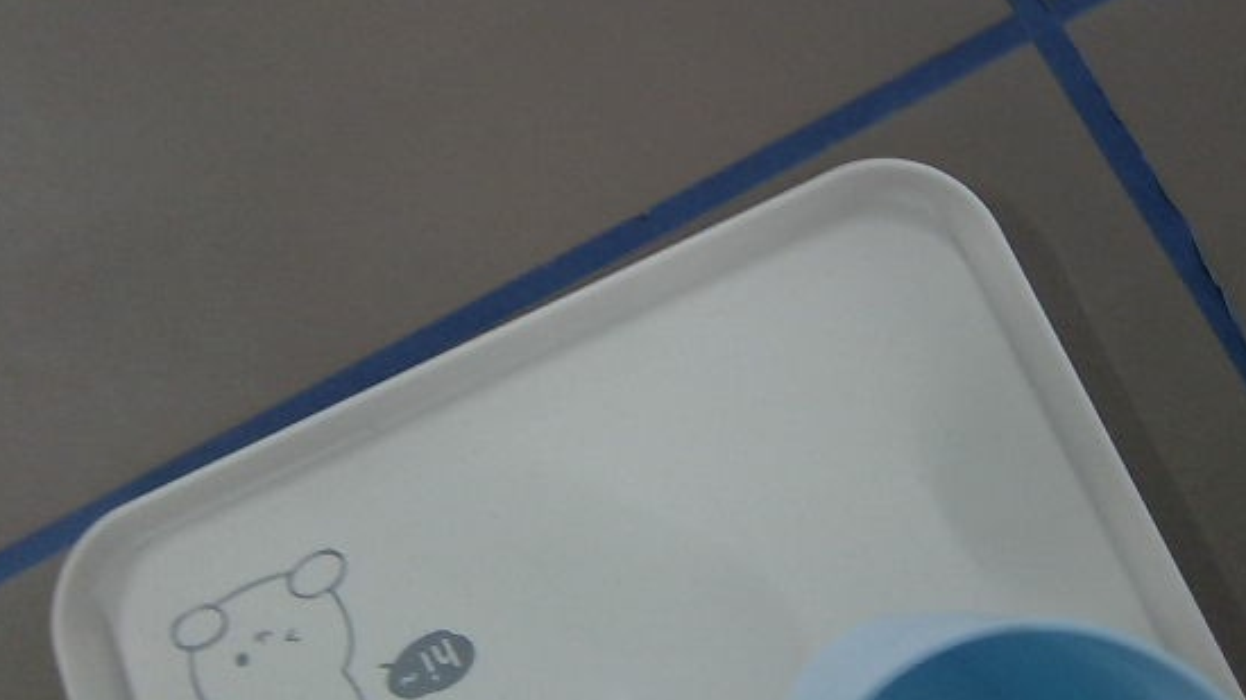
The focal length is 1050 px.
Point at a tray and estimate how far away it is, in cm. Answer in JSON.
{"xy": [556, 485], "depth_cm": 31.5}
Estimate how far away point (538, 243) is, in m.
0.330
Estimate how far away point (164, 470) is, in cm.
33.6
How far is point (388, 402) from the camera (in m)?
0.322
